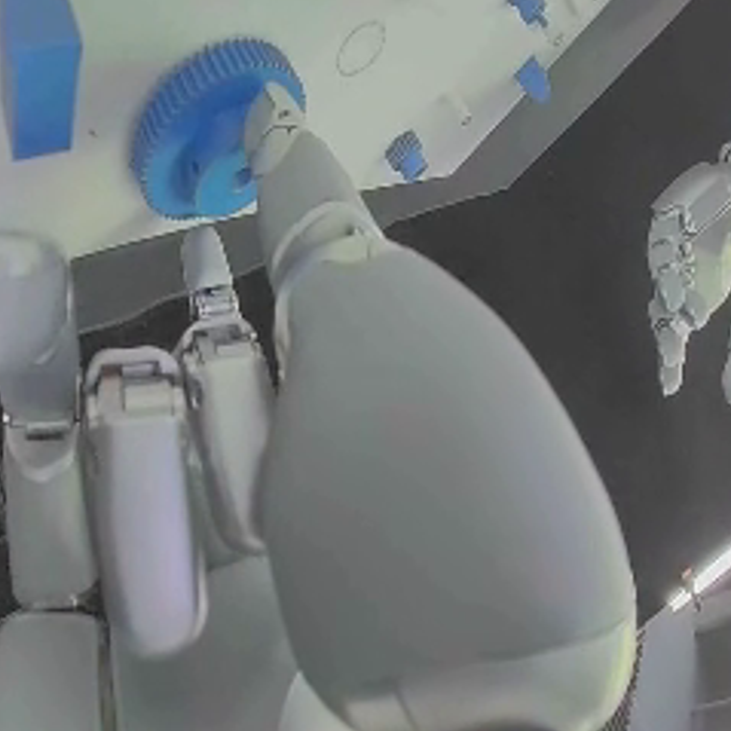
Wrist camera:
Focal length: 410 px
How much distance separates the camera from the spot at pixel 166,145? Answer in cm.

10.2 centimeters.

Camera distance of the blue block @ 41,59? Answer in cm.

4.5 centimeters.

Which of the gear @ 212,129 and the spot at pixel 646,451 is at the greater distance from the camera?

The spot at pixel 646,451.

closer one? the spot at pixel 594,215 / the spot at pixel 35,120

The spot at pixel 35,120.

Where along the depth axis is the spot at pixel 653,19, counting from the camera? Answer in cm.

39.8 centimeters.

